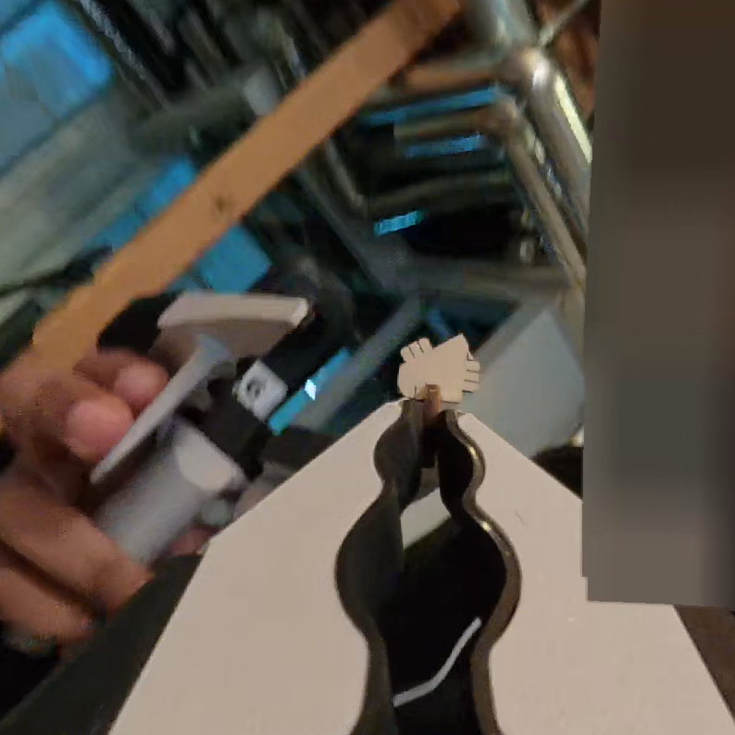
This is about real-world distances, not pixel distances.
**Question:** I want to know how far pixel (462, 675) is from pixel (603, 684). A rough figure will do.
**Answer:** 11 inches

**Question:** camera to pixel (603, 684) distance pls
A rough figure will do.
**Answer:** 3 inches

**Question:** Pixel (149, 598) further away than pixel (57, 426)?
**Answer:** No

